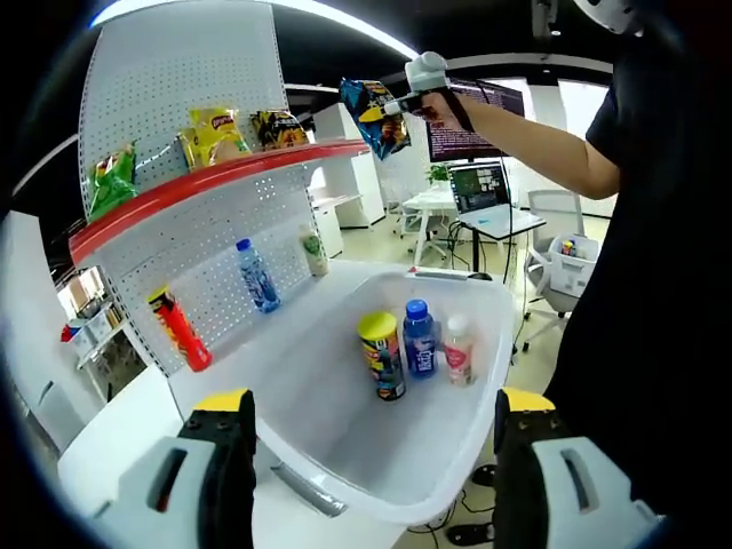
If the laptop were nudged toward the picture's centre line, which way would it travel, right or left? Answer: left
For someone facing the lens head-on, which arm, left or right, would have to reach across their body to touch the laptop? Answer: right
